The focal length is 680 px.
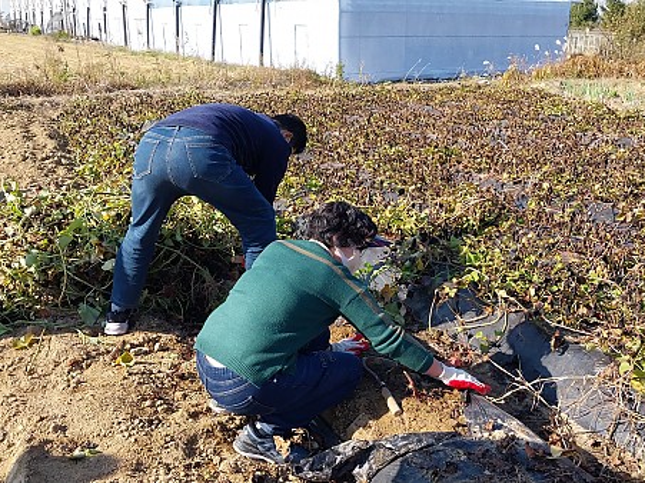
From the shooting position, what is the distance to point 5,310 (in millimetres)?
3630

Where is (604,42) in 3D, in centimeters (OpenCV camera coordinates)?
(657, -466, 1546)

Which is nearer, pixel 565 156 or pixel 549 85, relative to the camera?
pixel 565 156

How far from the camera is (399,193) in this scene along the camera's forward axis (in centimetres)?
506

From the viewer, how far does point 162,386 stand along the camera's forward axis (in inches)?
119

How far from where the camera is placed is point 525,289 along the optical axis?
327 centimetres

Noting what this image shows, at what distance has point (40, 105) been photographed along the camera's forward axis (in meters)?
10.7

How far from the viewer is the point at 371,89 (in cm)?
1199

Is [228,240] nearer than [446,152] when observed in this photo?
Yes

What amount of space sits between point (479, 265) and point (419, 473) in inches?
63.2

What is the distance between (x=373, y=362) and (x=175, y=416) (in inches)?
34.6

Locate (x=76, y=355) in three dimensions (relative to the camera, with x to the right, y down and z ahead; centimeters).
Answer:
(-115, 53, 325)

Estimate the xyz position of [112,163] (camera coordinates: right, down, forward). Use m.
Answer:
(-1.90, -0.70, 6.23)

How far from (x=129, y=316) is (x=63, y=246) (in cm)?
51

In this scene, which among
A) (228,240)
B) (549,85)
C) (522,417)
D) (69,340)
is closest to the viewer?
(522,417)

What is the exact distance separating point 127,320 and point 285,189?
2.06 metres

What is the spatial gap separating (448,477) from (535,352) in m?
1.07

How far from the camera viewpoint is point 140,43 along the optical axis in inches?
1184

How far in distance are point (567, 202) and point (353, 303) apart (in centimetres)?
281

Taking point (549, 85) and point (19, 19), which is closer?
point (549, 85)

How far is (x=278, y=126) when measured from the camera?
346 centimetres

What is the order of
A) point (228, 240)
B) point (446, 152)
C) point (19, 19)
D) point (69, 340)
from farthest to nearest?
point (19, 19) > point (446, 152) > point (228, 240) > point (69, 340)

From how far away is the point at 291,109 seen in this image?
31.1 ft
